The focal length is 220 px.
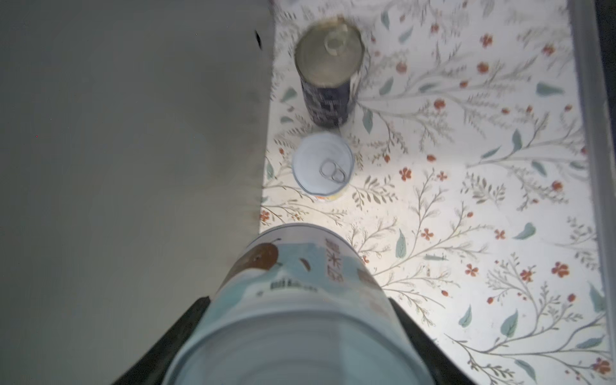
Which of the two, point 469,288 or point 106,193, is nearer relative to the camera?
point 106,193

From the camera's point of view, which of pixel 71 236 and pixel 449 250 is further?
pixel 449 250

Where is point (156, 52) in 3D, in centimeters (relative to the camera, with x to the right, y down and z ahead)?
(-8.6, -7.8, 13.3)

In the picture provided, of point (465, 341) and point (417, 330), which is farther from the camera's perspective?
point (465, 341)

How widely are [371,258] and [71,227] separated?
0.948 feet

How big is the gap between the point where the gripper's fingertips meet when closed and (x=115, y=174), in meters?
0.110

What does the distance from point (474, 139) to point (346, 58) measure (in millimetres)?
209

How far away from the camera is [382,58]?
328 millimetres

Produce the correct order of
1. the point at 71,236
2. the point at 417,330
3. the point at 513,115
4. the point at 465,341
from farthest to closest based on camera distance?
the point at 513,115 > the point at 465,341 > the point at 71,236 > the point at 417,330

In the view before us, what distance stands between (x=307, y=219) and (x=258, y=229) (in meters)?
0.075

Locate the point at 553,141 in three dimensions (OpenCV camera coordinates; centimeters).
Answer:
(32.5, -5.5, 27.3)

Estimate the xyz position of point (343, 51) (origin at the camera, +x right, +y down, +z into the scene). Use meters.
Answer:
(0.049, -0.134, 0.226)

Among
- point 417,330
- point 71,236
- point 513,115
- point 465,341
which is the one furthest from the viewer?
point 513,115

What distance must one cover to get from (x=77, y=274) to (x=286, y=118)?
0.294 metres

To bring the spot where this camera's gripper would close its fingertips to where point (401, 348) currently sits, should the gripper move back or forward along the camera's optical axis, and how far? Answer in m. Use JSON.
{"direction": "back", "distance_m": 0.039}

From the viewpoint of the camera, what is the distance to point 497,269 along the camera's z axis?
0.264 m

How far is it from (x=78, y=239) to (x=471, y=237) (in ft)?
1.206

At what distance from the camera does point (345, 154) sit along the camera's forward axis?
0.258 meters

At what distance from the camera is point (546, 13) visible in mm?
296

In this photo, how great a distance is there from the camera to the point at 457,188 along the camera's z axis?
0.933ft

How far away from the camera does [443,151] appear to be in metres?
0.294

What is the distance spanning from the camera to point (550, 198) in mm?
265

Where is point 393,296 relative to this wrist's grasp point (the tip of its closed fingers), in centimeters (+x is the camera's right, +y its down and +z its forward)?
(12.6, 8.1, 18.4)

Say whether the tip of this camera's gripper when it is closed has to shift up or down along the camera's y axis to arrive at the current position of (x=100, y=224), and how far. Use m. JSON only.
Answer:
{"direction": "up", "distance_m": 0.034}

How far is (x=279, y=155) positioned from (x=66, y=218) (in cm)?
26.1

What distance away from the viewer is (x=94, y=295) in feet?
0.341

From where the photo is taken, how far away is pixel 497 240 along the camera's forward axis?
0.268 m
